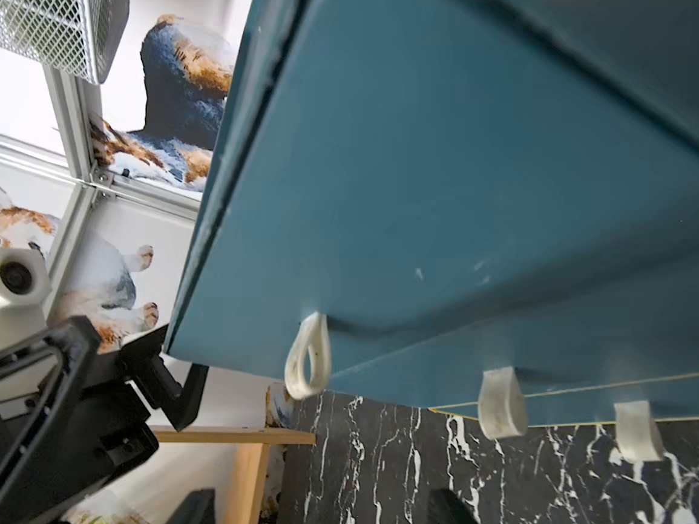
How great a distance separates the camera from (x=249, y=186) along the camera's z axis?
0.064 meters

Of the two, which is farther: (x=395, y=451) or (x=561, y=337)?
(x=395, y=451)

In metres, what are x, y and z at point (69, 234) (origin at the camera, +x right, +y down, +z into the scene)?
(-0.458, -0.041, 0.634)

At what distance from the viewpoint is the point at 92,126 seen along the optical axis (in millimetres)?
593

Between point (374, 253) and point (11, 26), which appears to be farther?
point (11, 26)

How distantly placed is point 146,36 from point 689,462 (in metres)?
0.566

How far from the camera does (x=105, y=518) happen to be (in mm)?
542

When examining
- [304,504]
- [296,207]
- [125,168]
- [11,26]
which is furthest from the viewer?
[125,168]

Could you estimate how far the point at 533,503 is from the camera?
9.84 inches

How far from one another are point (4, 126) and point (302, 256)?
30.45 inches

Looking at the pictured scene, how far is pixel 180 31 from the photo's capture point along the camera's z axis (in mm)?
444

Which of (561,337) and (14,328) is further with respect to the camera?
(14,328)

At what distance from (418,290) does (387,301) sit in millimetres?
10

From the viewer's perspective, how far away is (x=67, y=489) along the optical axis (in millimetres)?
185

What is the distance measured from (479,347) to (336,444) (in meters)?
0.412

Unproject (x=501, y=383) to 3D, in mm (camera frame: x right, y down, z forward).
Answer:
(52, 40, 143)

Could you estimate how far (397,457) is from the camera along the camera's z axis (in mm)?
379

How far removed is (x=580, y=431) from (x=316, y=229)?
0.764 ft

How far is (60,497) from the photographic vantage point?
180 millimetres

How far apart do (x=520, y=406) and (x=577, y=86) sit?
0.395 feet

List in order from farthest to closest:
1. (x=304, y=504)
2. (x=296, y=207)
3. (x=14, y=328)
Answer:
(x=304, y=504), (x=14, y=328), (x=296, y=207)

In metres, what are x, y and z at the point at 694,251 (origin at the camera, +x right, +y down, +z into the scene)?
(0.053, -0.001, 0.066)

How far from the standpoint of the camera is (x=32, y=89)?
0.541 m
